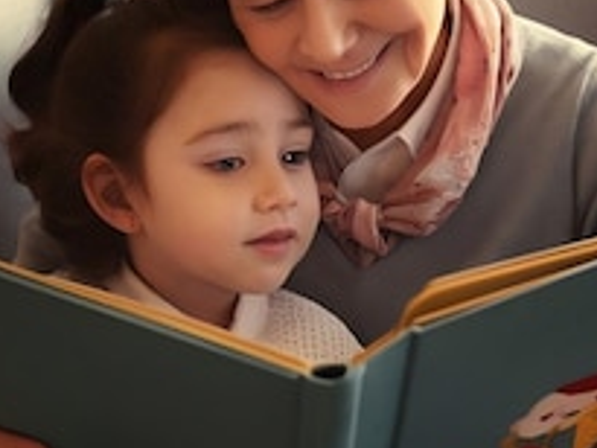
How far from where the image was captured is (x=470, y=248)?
211 cm

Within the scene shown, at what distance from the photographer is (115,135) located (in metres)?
1.99

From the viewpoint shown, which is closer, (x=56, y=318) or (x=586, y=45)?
(x=56, y=318)

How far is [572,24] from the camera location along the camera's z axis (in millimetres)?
2440

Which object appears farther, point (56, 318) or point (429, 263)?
point (429, 263)

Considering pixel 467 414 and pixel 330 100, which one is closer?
pixel 467 414

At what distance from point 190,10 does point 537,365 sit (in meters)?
0.49

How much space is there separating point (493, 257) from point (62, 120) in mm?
351

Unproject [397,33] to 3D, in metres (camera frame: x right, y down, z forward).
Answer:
(0.07, -0.14, 1.98)

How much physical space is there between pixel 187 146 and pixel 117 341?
355 mm

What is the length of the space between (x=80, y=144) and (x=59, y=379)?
1.23ft

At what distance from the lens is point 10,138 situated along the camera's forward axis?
2099 millimetres

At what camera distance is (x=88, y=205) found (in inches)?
80.5

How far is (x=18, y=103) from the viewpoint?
2.10 metres

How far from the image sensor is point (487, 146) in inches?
82.8

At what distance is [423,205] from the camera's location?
2075 millimetres

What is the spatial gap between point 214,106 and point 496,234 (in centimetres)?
27

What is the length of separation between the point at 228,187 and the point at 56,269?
0.70ft

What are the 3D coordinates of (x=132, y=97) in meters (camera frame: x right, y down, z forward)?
(-0.12, -0.09, 1.99)

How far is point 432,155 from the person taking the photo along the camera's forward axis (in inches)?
81.1

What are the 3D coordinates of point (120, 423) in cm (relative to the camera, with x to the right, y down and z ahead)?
(-11, 13, 169)
